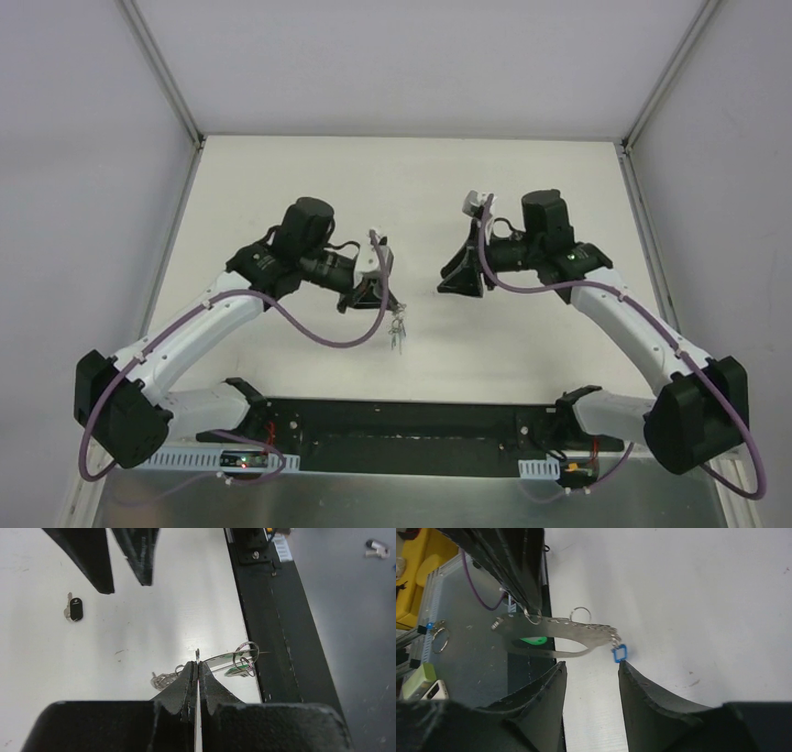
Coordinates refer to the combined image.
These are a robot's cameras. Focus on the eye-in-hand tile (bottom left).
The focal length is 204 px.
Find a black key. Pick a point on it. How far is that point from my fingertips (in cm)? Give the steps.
Where the fingertips would meet: at (198, 666), depth: about 14.9 cm
Black key: at (75, 609), depth: about 37.8 cm
Forward = object depth - fingertip depth = 37.8 - 14.9 = 22.9 cm
Right of the fingertips: about -23.3 cm
Down from the fingertips: about -8.0 cm
Total distance = sqrt(forward^2 + right^2 + down^2) = sqrt(22.9^2 + (-23.3)^2 + (-8.0)^2) = 33.6 cm
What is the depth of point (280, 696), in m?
0.346
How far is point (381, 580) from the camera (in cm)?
41.7
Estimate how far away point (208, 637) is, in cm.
37.2
